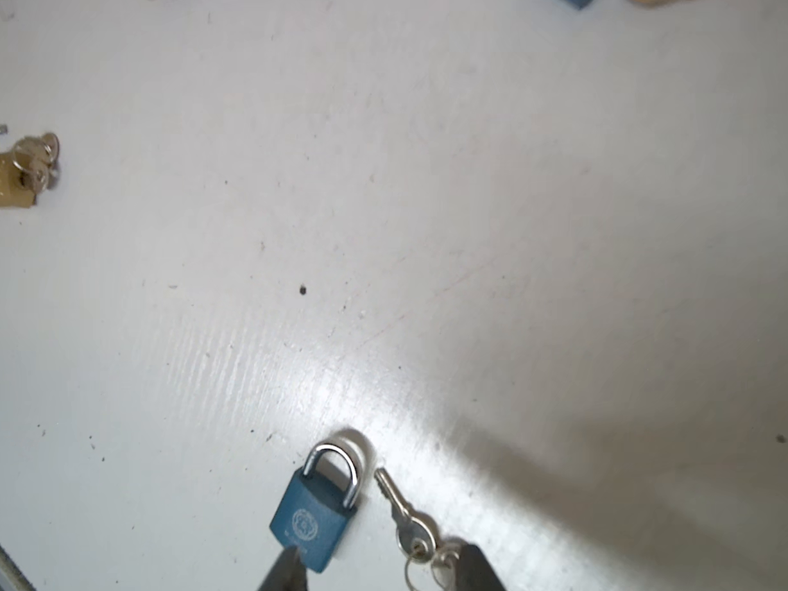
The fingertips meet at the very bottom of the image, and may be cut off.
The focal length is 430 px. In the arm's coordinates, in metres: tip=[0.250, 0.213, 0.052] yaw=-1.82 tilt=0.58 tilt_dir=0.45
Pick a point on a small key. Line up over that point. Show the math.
Small key: pixel (416, 528)
Going straight down, the gripper lands at: (435, 487)
Offset right in the picture ≈ -0.007 m
Offset up in the picture ≈ -0.014 m
Picture right, in the arm's axes = (cos(yaw), sin(yaw)) = (cos(-1.82), sin(-1.82)) = (-0.247, -0.969)
Picture up, in the arm's axes = (-sin(yaw), cos(yaw)) = (0.969, -0.247)
Move = offset right × picture right + offset up × picture up = -0.007 × (-0.247, -0.969) + (-0.014) × (0.969, -0.247) = (-0.012, 0.010) m
New position = tip + move = (0.250, 0.213) + (-0.012, 0.010) = (0.238, 0.223) m
Distance to move = √((-0.012)² + 0.010²) = 0.016 m
Lined up already (within 0.02 m)? 0.016 < 0.02, so yes
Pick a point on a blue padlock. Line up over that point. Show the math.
Blue padlock: pixel (313, 514)
Going straight down, the gripper lands at: (435, 487)
Offset right in the picture ≈ -0.039 m
Offset up in the picture ≈ -0.011 m
Picture right, in the arm's axes = (cos(yaw), sin(yaw)) = (cos(-1.82), sin(-1.82)) = (-0.247, -0.969)
Picture up, in the arm's axes = (-sin(yaw), cos(yaw)) = (0.969, -0.247)
Move = offset right × picture right + offset up × picture up = -0.039 × (-0.247, -0.969) + (-0.011) × (0.969, -0.247) = (-0.001, 0.041) m
New position = tip + move = (0.250, 0.213) + (-0.001, 0.041) = (0.249, 0.254) m
Distance to move = √((-0.001)² + 0.041²) = 0.041 m
Lined up already (within 0.02 m)? 0.041 ≥ 0.02, so no
